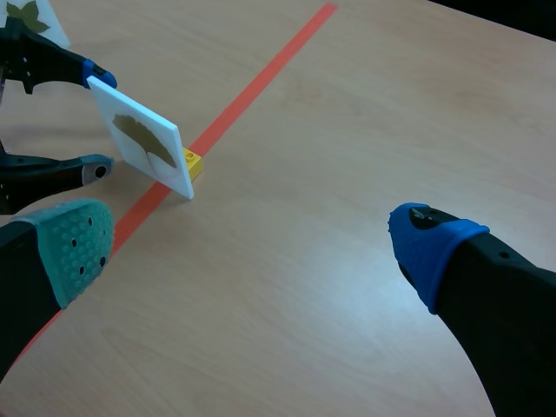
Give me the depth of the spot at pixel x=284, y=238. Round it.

33 cm

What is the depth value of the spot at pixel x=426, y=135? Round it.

40 cm

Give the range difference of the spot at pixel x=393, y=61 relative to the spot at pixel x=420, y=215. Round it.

37 cm

